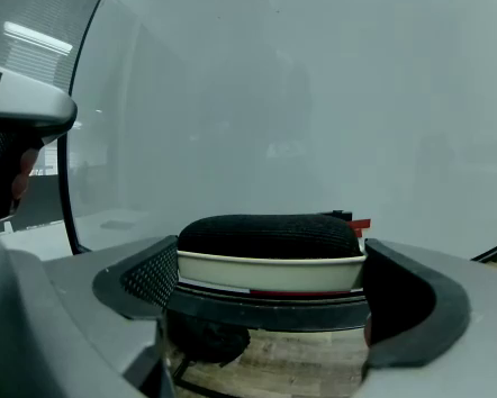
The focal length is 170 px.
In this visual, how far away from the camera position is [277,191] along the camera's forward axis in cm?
15.4

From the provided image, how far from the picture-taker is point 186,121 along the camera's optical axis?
16.6 centimetres

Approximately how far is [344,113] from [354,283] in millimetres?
131

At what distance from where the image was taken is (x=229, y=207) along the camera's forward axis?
17.1 centimetres

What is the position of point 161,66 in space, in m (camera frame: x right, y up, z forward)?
(-0.116, 0.157, 0.163)

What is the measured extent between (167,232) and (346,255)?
19.2cm

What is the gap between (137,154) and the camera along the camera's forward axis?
0.197 meters

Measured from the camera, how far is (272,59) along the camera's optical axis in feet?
0.414

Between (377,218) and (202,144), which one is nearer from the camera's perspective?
(377,218)

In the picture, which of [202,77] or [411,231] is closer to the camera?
[411,231]

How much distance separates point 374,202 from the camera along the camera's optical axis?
0.130 meters

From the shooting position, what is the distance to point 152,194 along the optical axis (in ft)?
0.655

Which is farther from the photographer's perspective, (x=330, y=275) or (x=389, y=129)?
(x=389, y=129)

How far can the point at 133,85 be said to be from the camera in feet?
0.597

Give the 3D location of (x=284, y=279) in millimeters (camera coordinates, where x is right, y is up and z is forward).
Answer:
(17, -42, 86)

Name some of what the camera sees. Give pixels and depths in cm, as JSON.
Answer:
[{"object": "eraser", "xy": [269, 240], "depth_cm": 8.5}]

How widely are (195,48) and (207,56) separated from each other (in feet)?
0.079

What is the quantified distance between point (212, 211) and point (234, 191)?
1.30 inches
